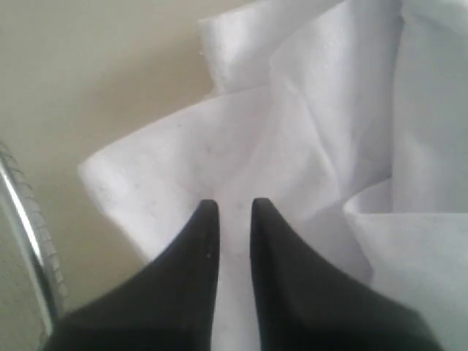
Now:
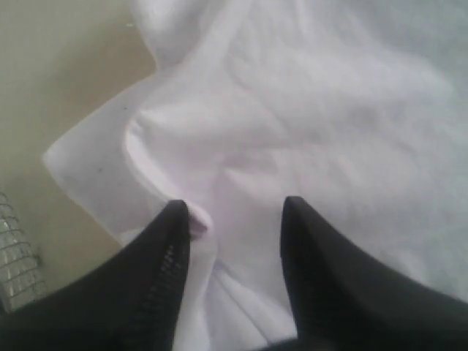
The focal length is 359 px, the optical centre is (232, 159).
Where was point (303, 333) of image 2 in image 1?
on the gripper
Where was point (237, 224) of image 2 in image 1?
hidden
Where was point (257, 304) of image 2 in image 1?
hidden
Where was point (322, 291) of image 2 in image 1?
on the gripper
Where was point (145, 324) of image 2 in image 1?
on the gripper
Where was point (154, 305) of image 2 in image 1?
on the gripper
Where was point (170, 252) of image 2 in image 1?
on the gripper
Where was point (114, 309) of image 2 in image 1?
on the gripper
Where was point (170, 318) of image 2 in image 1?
on the gripper
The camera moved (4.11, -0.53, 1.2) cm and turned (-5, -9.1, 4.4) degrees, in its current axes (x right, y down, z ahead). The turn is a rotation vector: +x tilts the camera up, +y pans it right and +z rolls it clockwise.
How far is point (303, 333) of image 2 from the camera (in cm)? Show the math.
Same point in image 1: it moves with the camera, so can't triangulate
Estimated depth ≈ 8.4 cm
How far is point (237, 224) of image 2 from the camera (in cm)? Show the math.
Same point in image 1: hidden, so can't triangulate
Estimated depth ≈ 15.0 cm
